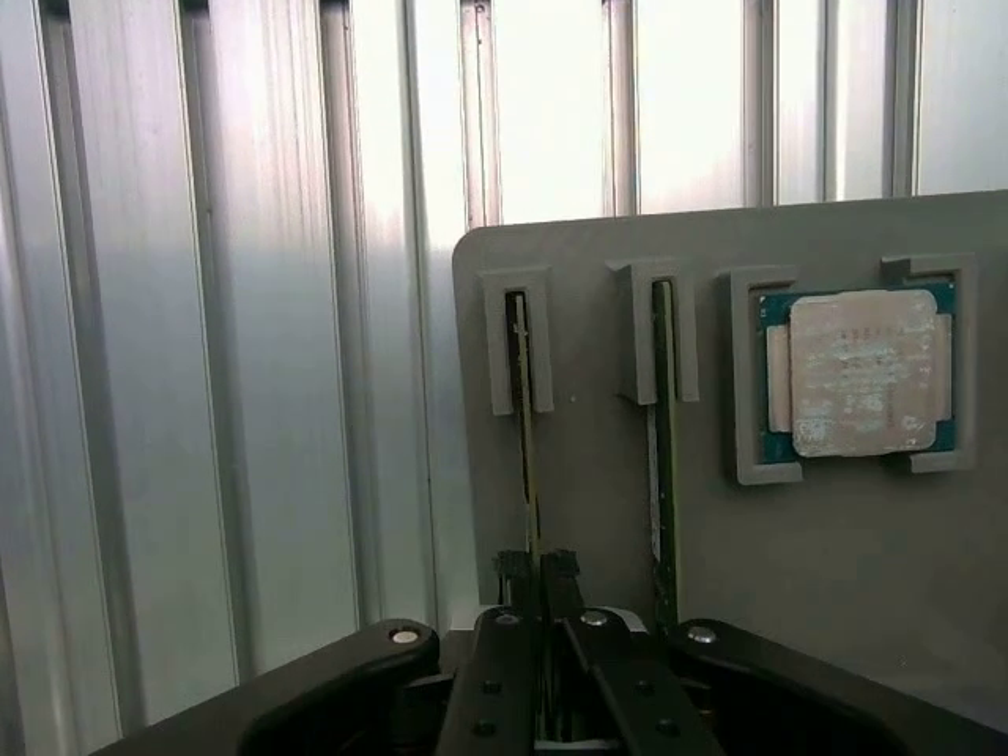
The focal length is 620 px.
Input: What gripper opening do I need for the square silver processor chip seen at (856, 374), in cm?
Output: Roughly 4.3 centimetres
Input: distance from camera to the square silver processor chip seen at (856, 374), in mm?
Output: Roughly 160 millimetres
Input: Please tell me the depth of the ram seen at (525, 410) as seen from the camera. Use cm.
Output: Roughly 15.5 centimetres
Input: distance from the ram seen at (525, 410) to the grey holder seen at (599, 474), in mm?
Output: Roughly 36 millimetres
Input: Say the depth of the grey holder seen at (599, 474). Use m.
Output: Roughly 0.176 metres
